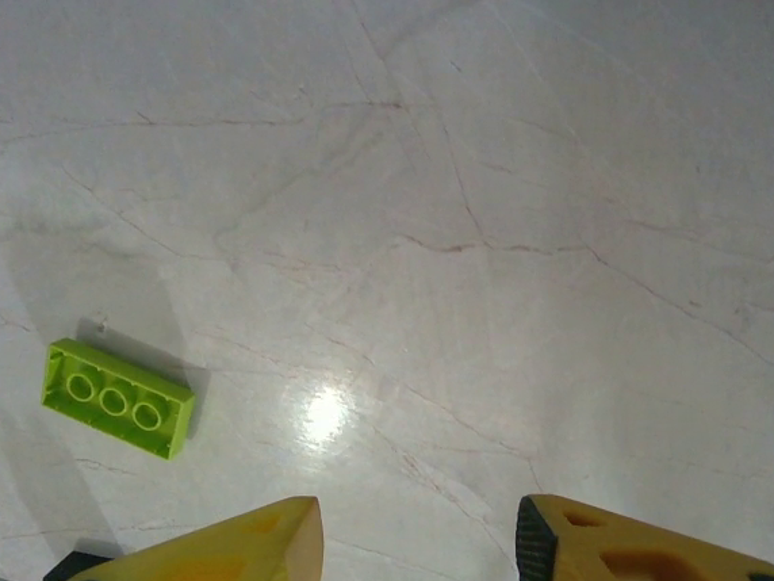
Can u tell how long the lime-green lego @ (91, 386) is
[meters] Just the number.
0.066
